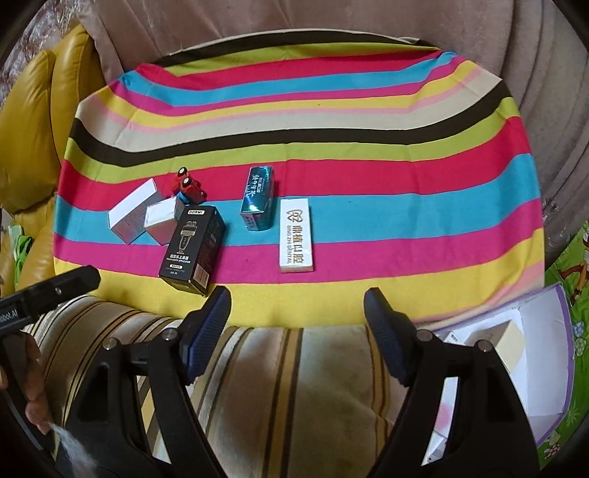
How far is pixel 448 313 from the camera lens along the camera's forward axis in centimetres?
17.7

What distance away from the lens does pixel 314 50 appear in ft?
1.429

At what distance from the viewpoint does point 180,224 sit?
0.206m

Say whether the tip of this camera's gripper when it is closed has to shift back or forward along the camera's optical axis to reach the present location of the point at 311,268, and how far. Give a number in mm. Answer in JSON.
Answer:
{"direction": "forward", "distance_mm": 77}

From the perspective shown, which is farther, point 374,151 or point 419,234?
point 374,151

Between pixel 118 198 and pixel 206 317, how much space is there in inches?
14.05

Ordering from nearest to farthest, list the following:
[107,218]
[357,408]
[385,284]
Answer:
1. [357,408]
2. [385,284]
3. [107,218]

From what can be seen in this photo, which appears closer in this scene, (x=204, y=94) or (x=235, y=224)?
(x=235, y=224)

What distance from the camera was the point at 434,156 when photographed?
28.9cm

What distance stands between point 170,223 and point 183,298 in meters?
0.079

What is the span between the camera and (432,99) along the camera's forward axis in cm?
34.0

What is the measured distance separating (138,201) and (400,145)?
1.259 ft

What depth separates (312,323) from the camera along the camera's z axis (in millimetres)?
186

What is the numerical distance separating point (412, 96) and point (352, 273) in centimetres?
41.7

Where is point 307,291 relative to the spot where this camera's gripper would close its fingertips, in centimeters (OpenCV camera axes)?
(0.7, 2.1, 7.4)

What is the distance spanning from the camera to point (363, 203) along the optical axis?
0.256m

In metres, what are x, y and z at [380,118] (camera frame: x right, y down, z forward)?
(0.152, -0.204, 0.364)

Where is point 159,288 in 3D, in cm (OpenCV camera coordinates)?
(-15.2, 6.6, 20.9)

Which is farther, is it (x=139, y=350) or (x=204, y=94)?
(x=204, y=94)

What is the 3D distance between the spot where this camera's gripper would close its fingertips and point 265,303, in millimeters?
82

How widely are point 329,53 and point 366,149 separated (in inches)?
13.61

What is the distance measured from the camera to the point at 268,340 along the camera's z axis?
0.155 meters

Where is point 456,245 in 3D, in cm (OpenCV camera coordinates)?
(18.0, 1.9, 21.3)

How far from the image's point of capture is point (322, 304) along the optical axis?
0.640ft

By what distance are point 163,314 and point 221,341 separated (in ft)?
0.304

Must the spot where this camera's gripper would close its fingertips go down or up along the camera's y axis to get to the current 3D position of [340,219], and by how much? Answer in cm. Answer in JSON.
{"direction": "up", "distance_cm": 4.7}

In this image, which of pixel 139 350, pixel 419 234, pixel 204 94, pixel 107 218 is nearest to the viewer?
pixel 139 350
